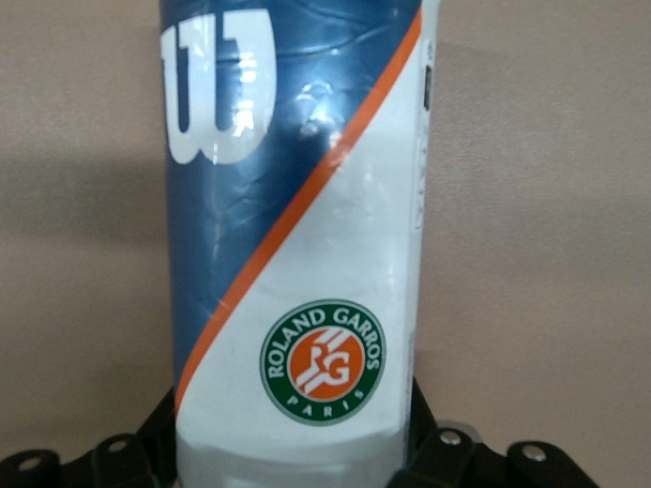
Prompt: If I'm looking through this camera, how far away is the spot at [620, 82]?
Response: 158 mm

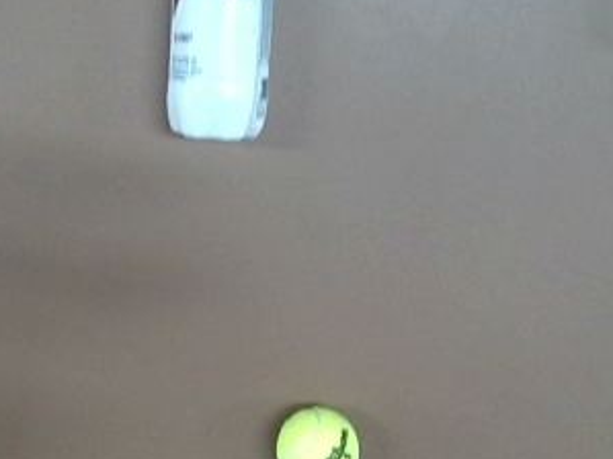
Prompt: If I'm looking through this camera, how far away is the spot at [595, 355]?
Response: 696 mm

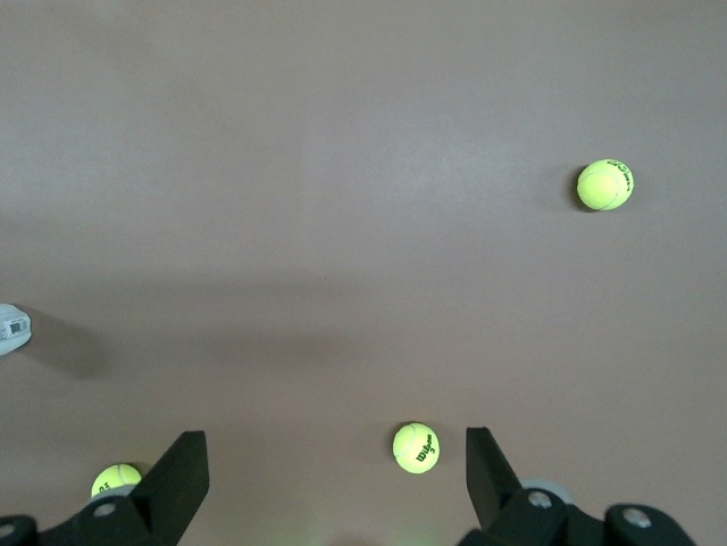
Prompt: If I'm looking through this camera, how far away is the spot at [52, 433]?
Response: 697 mm

